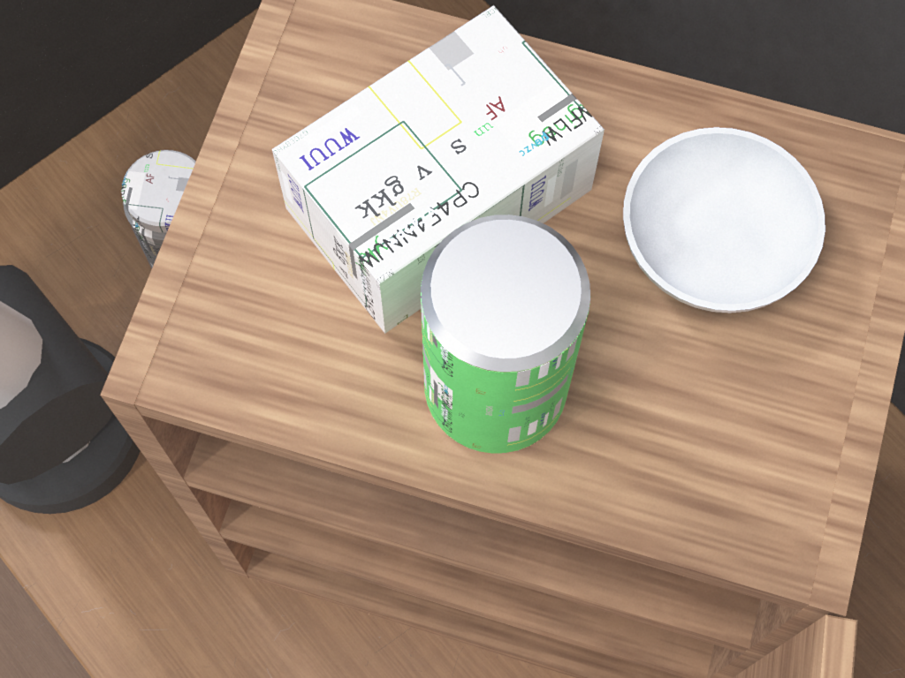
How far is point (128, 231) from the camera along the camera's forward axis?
3.775 ft

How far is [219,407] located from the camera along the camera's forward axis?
664 mm

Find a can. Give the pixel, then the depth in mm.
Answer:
[501, 330], 547 mm

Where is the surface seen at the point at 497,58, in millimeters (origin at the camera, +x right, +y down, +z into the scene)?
(20, -129, 657)

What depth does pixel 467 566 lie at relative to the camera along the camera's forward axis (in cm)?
77.9

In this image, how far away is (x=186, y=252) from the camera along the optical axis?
2.265 feet

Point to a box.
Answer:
(436,160)

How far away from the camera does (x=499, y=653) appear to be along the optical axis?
3.387ft

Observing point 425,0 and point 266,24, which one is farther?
point 425,0

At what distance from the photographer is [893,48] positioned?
99.2 centimetres

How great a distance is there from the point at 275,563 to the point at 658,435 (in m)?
0.457

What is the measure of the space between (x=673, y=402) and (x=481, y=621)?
1.342ft

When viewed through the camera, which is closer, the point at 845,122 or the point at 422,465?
the point at 422,465

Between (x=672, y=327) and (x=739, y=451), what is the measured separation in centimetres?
6.7

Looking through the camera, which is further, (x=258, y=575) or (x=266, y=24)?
(x=258, y=575)

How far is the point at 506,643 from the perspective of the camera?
1022 mm

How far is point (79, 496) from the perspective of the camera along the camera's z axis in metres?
1.043

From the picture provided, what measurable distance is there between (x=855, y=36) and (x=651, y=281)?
0.444m

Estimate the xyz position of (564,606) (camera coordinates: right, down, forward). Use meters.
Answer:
(0.070, 0.167, 0.898)
